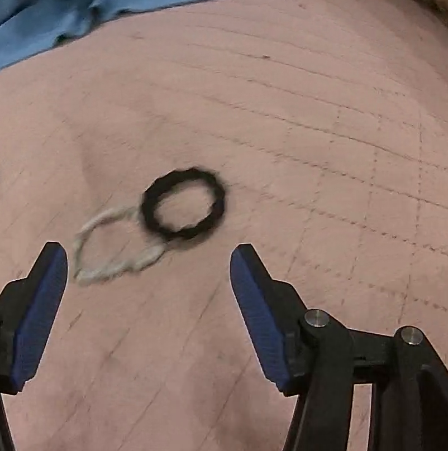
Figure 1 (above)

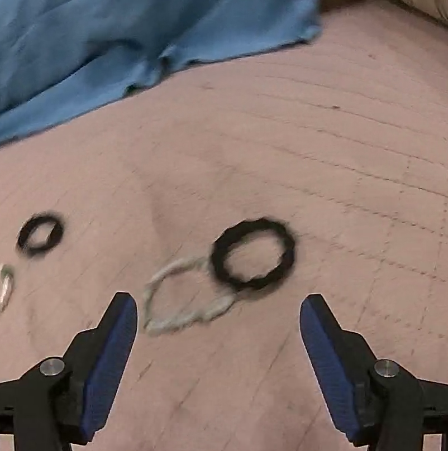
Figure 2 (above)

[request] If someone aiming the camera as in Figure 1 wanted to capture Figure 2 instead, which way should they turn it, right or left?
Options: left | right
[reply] left
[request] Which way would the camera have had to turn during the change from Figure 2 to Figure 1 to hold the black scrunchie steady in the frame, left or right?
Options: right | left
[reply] left
